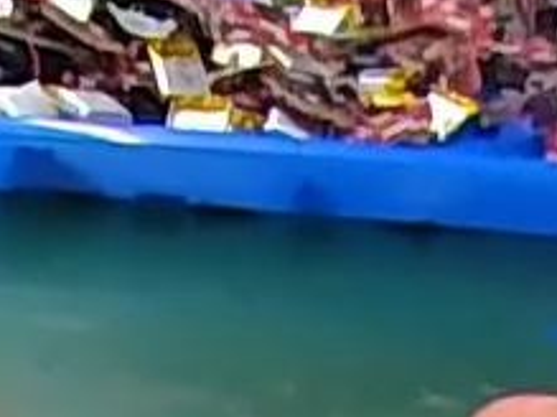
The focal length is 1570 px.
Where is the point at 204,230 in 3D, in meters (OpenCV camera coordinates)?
(-0.021, 0.006, 0.452)

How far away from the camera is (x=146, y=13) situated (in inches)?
21.00

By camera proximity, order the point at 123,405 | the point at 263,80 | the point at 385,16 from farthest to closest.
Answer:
the point at 385,16
the point at 263,80
the point at 123,405

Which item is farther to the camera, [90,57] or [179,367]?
[90,57]

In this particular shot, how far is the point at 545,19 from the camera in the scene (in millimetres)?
595

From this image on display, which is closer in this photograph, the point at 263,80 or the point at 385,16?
the point at 263,80

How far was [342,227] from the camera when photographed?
0.458 metres

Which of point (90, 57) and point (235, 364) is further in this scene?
point (90, 57)

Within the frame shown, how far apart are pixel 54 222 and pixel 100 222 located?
0.044 ft

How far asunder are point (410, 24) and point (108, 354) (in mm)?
238

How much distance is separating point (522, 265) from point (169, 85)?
121mm

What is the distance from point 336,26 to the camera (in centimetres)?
58.5

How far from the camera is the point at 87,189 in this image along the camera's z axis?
1.446 feet

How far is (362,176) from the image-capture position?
0.441 meters

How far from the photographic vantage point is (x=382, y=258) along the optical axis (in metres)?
0.454

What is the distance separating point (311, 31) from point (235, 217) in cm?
14.6

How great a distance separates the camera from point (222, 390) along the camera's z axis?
37.2 centimetres

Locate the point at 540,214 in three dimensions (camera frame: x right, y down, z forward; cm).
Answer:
(7.4, 0.2, 45.6)

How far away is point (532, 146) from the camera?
1.732ft

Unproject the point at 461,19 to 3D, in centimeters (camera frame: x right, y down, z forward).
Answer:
(6.6, -6.9, 58.1)

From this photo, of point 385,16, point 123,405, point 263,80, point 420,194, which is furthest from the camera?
point 385,16

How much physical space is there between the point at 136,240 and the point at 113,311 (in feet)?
0.171

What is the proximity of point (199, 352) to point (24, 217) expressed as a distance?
8.0cm
